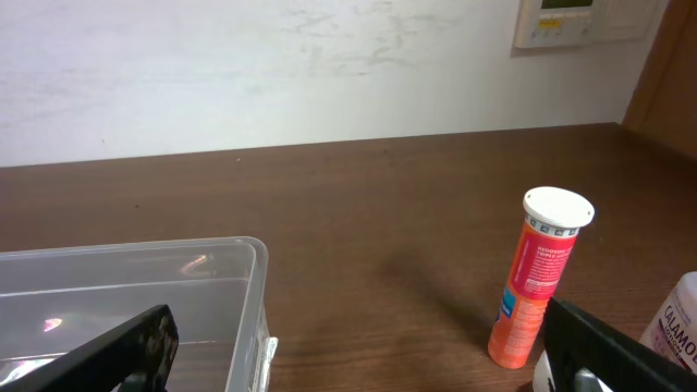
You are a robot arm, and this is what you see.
Of point (133, 192) and point (587, 92), the one with the larger depth is point (587, 92).
Depth-wise, point (373, 56) exceeds point (501, 243) by 18.3 cm.
The distance from the camera to point (511, 107) is 62.1 cm.
Comparing point (468, 326) with point (224, 62), the nearer to the camera is point (468, 326).
